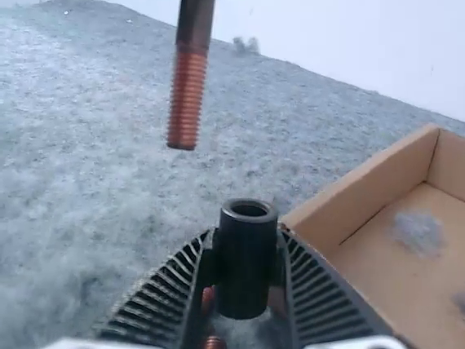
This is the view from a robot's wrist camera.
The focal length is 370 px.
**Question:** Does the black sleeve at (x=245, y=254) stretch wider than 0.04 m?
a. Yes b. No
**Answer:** b

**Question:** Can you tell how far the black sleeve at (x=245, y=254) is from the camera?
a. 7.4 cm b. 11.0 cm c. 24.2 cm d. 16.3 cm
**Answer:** b

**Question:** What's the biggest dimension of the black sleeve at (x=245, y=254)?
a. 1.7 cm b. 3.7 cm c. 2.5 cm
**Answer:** b

